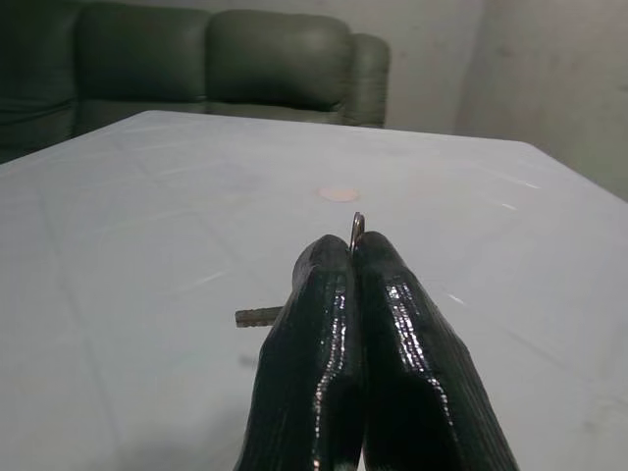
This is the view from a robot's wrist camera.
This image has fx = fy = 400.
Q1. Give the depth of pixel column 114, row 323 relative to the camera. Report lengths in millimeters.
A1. Looks like 229 mm.

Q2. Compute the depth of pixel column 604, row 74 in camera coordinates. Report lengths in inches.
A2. 35.2 in, roughly.

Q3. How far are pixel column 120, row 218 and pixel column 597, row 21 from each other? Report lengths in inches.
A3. Around 44.4 in.

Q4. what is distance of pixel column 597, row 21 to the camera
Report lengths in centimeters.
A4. 93.5 cm.

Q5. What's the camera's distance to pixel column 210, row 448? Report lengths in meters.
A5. About 0.168 m from the camera.

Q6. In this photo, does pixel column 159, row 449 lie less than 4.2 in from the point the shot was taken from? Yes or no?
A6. No

